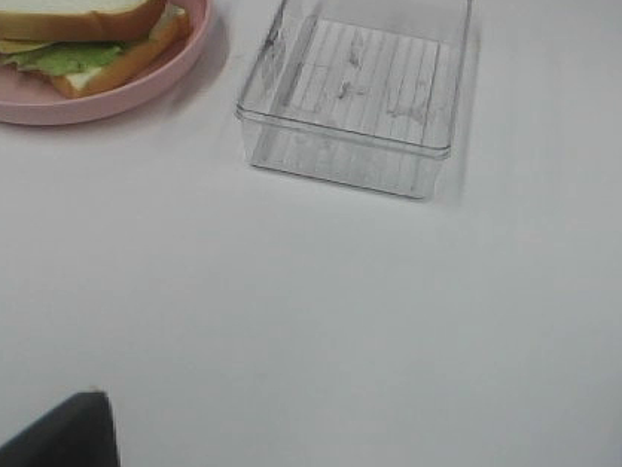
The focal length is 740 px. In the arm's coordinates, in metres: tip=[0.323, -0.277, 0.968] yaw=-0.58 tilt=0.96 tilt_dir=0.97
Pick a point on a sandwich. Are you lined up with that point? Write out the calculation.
Sandwich: pixel (58, 9)
Where the gripper would land if lowered straight down: below the picture
Error right in the picture ~ -0.177 m
Error up in the picture ~ 0.345 m
Picture right, in the arm's axes = (cos(yaw), sin(yaw)) = (cos(-0.58), sin(-0.58)) = (0.836, -0.548)
Picture up, in the arm's axes = (-sin(yaw), cos(yaw)) = (0.548, 0.836)
Move = error right * picture right + error up * picture up = -0.177 * (0.836, -0.548) + 0.345 * (0.548, 0.836) = (0.041, 0.385) m
New position = tip + move = (0.323, -0.277) + (0.041, 0.385) = (0.364, 0.108) m
Length of the move = sqrt(0.041**2 + 0.385**2) = 0.387 m
Lined up (within 0.02 m)? 0.387 >= 0.02, so no
